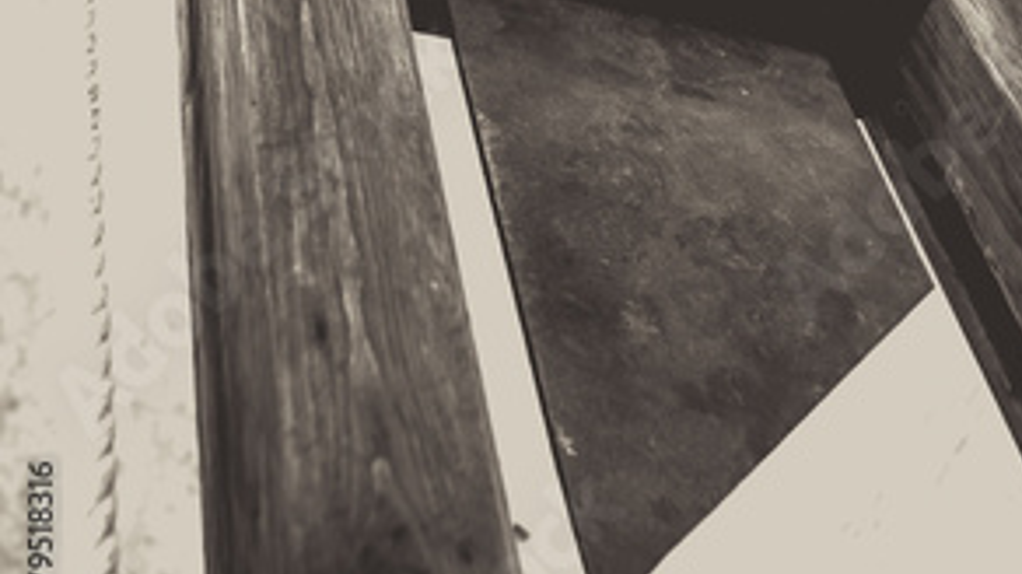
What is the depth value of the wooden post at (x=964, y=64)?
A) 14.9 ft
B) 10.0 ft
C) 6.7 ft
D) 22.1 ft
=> C
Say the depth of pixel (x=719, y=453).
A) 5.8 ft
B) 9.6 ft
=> A
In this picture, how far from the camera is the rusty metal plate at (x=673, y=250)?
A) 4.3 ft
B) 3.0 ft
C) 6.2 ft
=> C
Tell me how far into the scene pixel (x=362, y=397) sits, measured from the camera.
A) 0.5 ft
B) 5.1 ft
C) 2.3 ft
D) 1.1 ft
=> B
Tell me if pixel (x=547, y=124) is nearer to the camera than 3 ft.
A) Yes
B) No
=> B
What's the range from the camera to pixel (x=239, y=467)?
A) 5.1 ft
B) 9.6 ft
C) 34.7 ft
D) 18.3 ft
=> A
